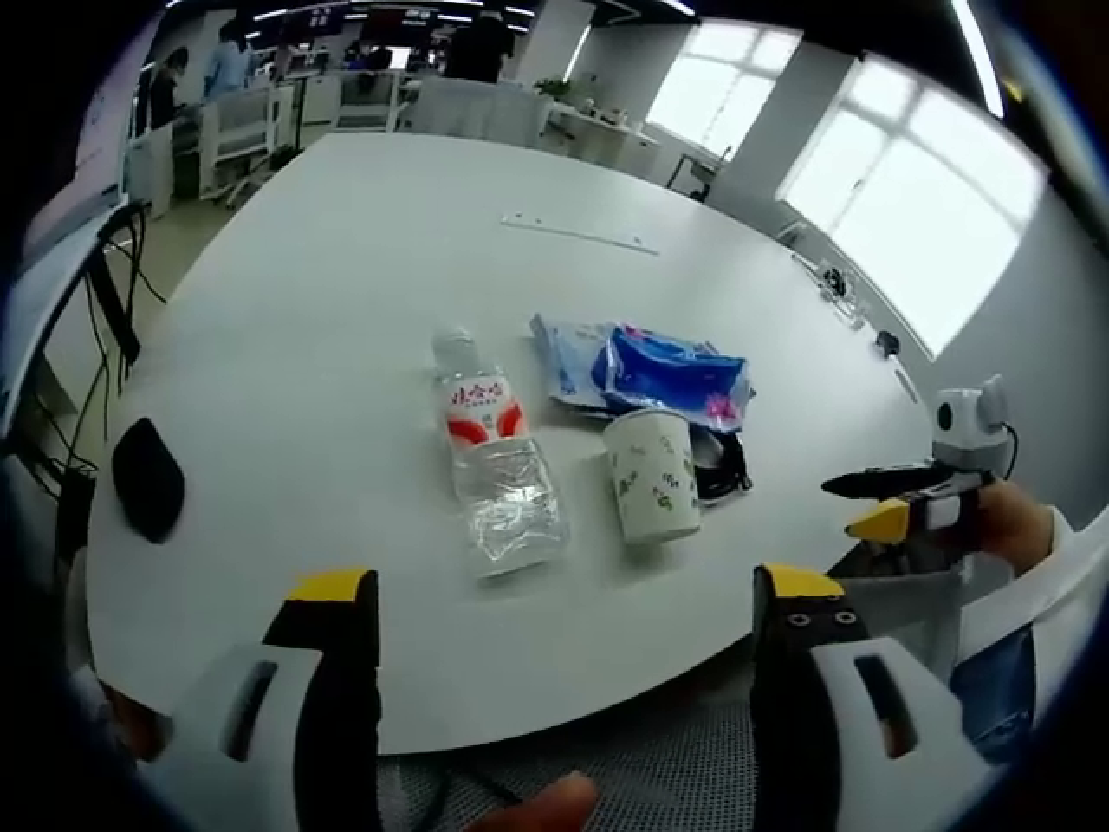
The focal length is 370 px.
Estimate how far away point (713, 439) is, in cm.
34.6
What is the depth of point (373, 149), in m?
0.578
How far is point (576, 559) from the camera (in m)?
0.230
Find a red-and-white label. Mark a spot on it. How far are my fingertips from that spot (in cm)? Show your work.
Where the fingertips would meet: pixel (558, 552), depth ≈ 12.4 cm
Red-and-white label: pixel (482, 411), depth ≈ 20.9 cm
Ahead = object depth − fingertip depth = 20.9 − 12.4 = 8.5 cm
Right of the fingertips ≈ -4.6 cm
Down from the fingertips ≈ -5.1 cm
Total distance = √(ahead² + right² + down²) = √(8.5² + (-4.6)² + (-5.1)²) = 10.9 cm
